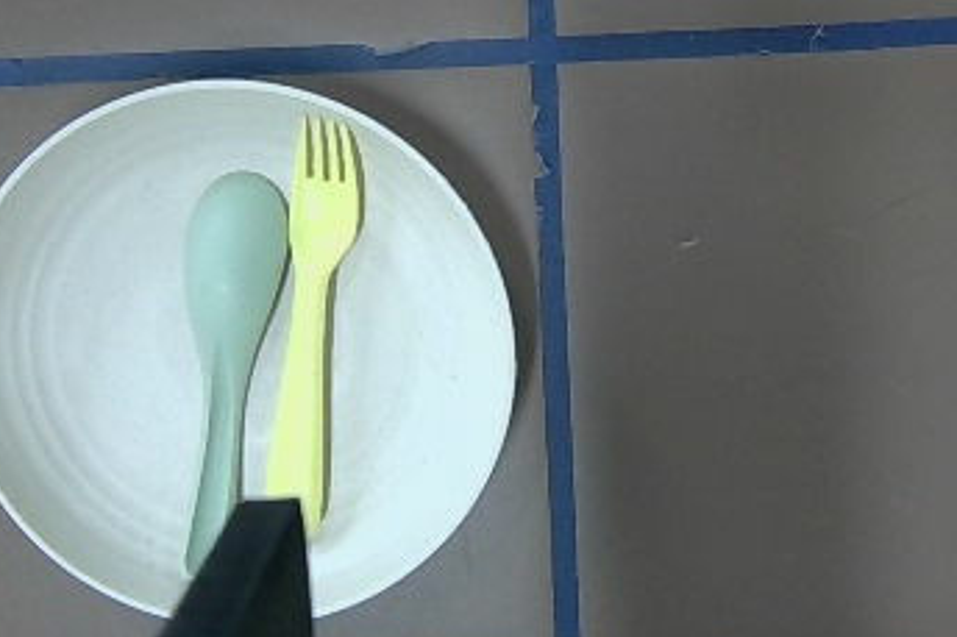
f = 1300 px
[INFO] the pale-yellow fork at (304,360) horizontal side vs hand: left
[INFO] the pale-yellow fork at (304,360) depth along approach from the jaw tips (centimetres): 29.9
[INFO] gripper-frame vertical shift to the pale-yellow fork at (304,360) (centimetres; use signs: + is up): -7.7
